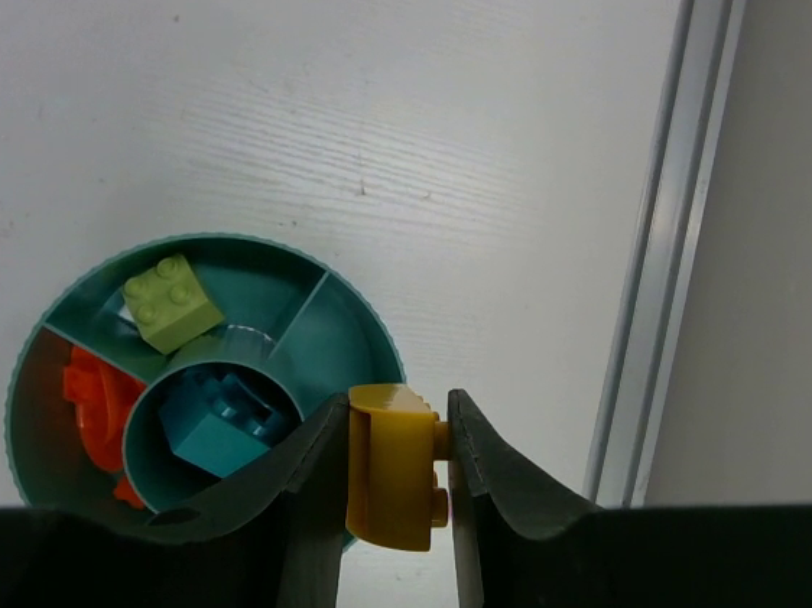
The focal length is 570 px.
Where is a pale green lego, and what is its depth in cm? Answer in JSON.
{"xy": [168, 304], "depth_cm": 24.7}
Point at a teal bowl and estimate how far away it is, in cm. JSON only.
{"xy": [304, 358], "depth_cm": 29.9}
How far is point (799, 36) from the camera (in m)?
0.360
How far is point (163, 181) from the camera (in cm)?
29.0
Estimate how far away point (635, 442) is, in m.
0.409
